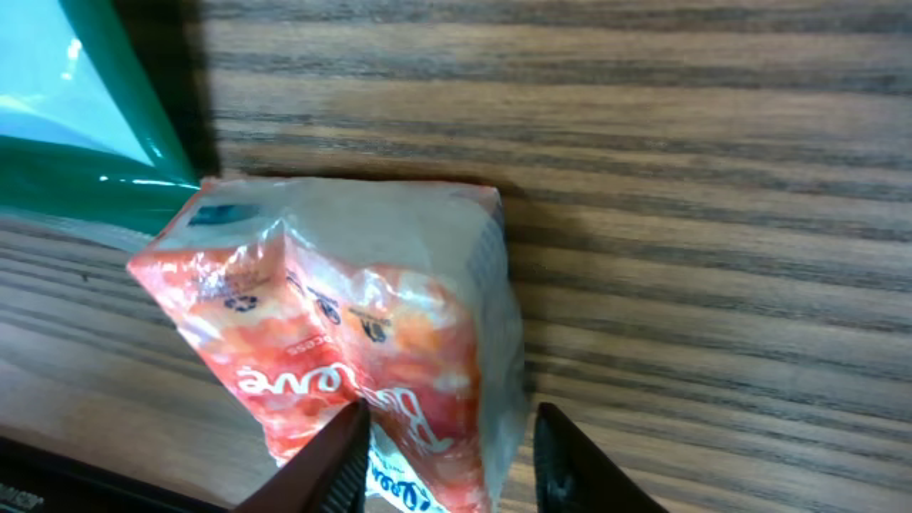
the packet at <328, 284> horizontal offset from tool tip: 0.016 meters left
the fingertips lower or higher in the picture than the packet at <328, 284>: lower
